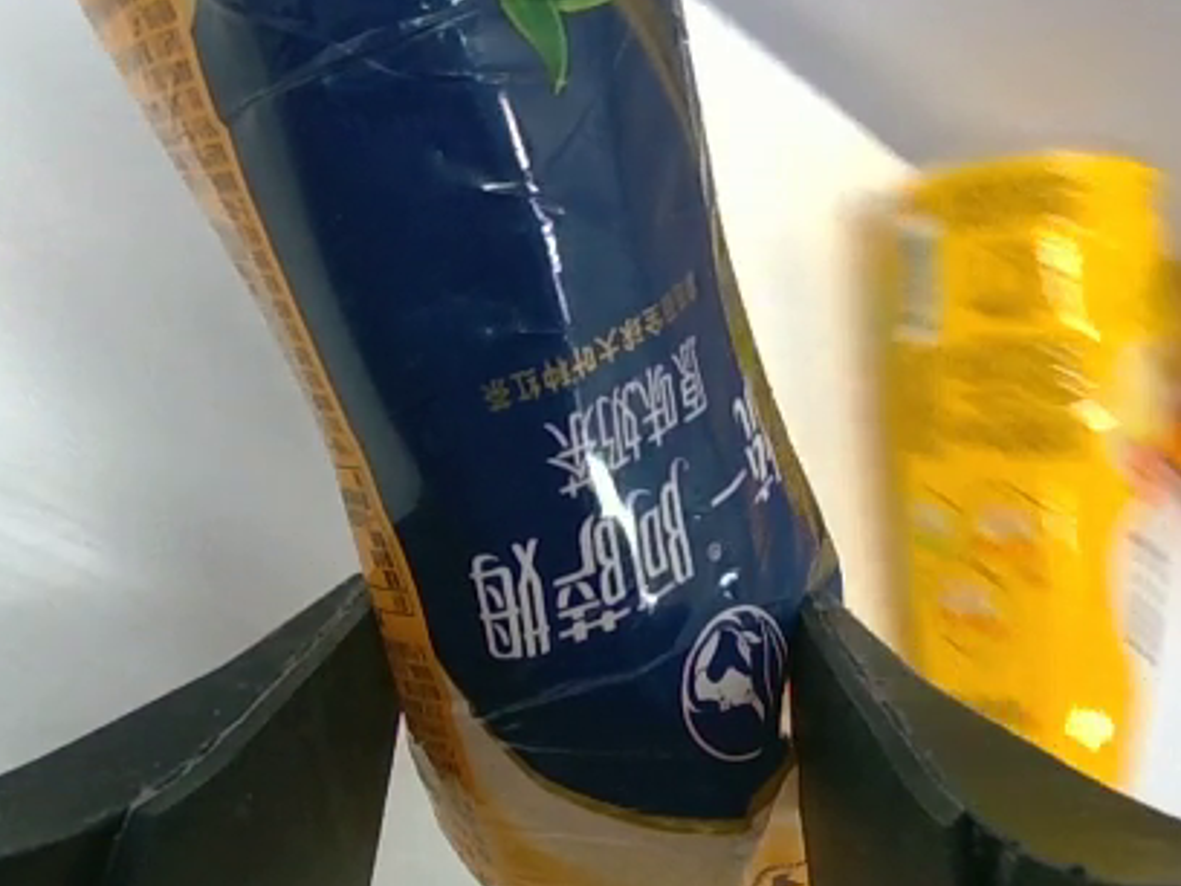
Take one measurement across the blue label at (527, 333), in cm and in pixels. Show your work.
True span ≈ 3.9 cm
Opposite edges: (337, 382), (719, 285)
Span in the image = √((719 − 337)² + (382 − 285)²) = 394 px
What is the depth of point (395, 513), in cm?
11.2
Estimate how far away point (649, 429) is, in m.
0.11
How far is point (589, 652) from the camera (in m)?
0.12
